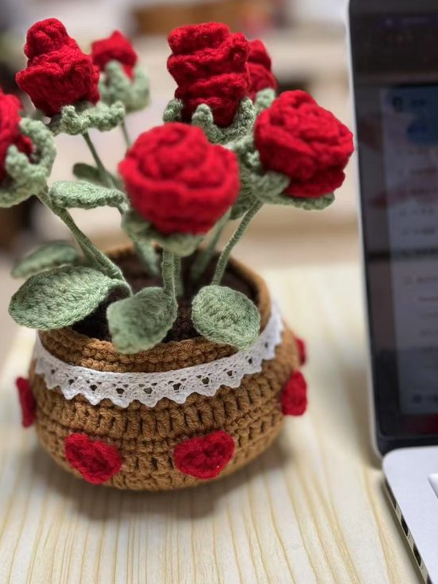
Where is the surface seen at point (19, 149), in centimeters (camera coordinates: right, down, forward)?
(-9, -6, 31)

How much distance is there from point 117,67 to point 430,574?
0.33 meters

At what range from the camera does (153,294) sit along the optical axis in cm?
34

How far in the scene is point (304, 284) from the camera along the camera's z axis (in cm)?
67

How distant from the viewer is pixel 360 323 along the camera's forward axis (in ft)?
1.96

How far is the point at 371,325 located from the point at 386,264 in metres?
0.04

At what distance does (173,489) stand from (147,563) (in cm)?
5

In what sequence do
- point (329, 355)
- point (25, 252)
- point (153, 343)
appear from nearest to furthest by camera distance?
point (153, 343) < point (329, 355) < point (25, 252)

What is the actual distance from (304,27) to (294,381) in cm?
137

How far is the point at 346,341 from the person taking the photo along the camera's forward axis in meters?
0.57

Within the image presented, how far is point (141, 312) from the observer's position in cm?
33

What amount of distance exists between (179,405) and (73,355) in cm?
6

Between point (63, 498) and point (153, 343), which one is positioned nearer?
point (153, 343)

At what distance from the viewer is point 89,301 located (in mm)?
356

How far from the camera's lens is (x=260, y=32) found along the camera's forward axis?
1570 millimetres

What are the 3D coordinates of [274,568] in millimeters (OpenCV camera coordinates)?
(30, 147, 363)

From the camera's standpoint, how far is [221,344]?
36 centimetres

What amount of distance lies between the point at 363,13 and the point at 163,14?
1.21 metres

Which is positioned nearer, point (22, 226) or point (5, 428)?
point (5, 428)

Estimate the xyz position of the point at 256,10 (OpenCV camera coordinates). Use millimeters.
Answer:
(84, -639, 1553)

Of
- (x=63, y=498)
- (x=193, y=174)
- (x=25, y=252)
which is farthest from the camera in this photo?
(x=25, y=252)

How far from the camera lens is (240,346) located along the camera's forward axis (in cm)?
34

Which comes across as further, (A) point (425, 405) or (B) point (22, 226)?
(B) point (22, 226)
